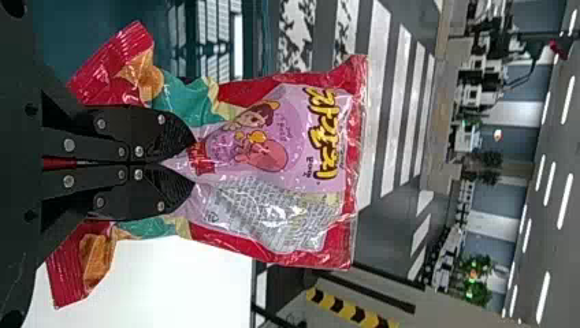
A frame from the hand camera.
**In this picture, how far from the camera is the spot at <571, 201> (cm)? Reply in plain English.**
The spot at <571, 201> sits 625.3 cm from the camera.

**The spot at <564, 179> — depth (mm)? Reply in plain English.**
The range from the camera to the spot at <564, 179> is 7050 mm.

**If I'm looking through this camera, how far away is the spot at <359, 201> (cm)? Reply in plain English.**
The range from the camera to the spot at <359, 201> is 340.0 cm.

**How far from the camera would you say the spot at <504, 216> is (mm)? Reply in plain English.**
Seen from the camera, the spot at <504, 216> lies at a depth of 13163 mm.

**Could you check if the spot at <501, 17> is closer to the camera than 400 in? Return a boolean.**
True

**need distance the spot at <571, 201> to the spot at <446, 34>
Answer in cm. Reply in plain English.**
Taking depth into account, the spot at <571, 201> and the spot at <446, 34> are 449.2 cm apart.

